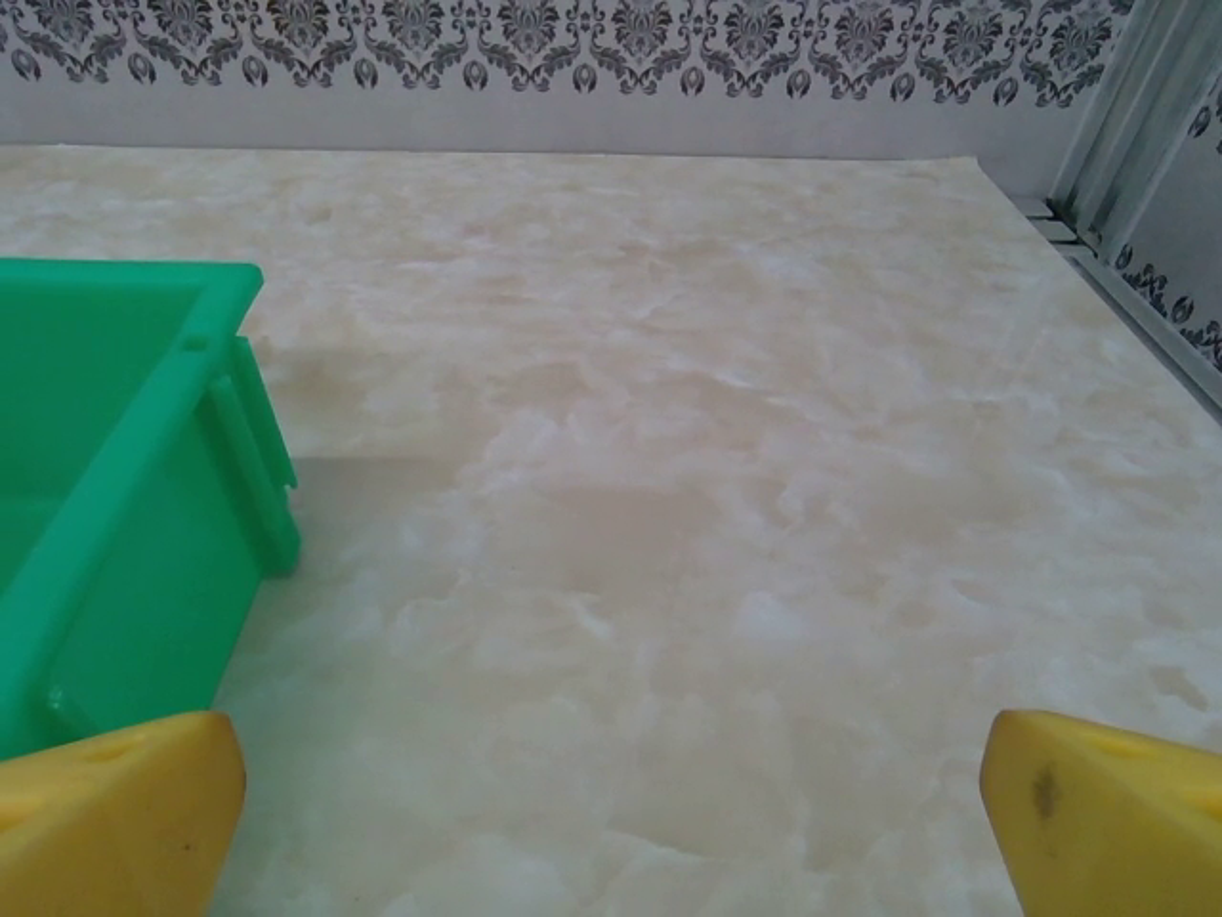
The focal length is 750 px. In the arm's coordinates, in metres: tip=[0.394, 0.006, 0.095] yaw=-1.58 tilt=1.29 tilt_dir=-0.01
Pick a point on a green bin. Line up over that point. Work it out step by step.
Green bin: at (146, 469)
Spot straight below the gripper: below the image
Error right in the image ≈ -0.087 m
Error up in the image ≈ 0.057 m
Image right, in the arm's axes = (cos(yaw), sin(yaw)) = (cos(-1.58), sin(-1.58)) = (-0.009, -1.000)
Image up, in the arm's axes = (-sin(yaw), cos(yaw)) = (1.000, -0.009)
Move = error right × image right + error up × image up = -0.087 × (-0.009, -1.000) + 0.057 × (1.000, -0.009) = (0.058, 0.086) m
Target = tip + move = (0.394, 0.006) + (0.058, 0.086) = (0.452, 0.092) m
Distance to move = √(0.058² + 0.086²) = 0.104 m
Lined up to begin with (within 0.02 m)? 0.104 ≥ 0.02, so no
